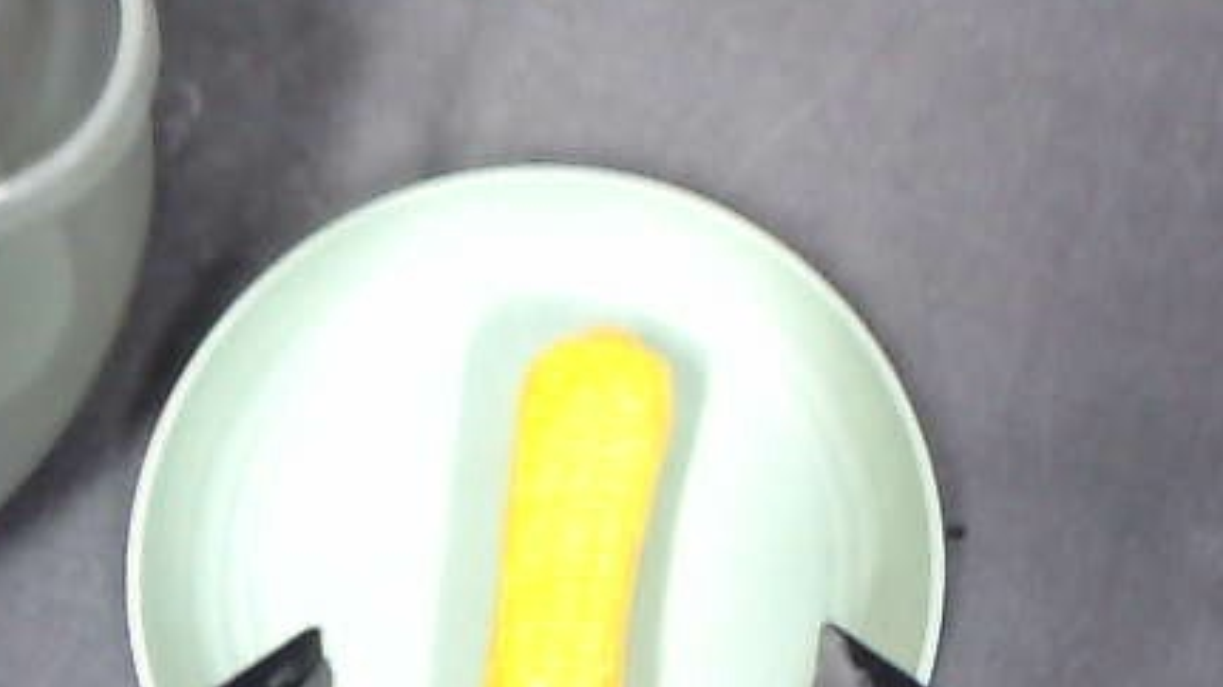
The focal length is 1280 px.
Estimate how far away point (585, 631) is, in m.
0.297
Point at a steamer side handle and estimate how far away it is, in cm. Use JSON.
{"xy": [137, 44], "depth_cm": 24.5}
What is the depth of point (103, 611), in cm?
34.0
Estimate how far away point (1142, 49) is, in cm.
38.1
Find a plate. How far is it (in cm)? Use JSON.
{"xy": [270, 503], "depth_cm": 33.9}
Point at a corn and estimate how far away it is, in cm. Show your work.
Position in the image: (568, 589)
Edge pixels: (492, 603), (632, 626)
Apparent size = √((632 - 492)² + (626 - 603)²) = 142 px
Actual size ≈ 3.4 cm
Depth = focal length × actual size / apparent size = 1280 × 3.4 / 142 = 30.6 cm
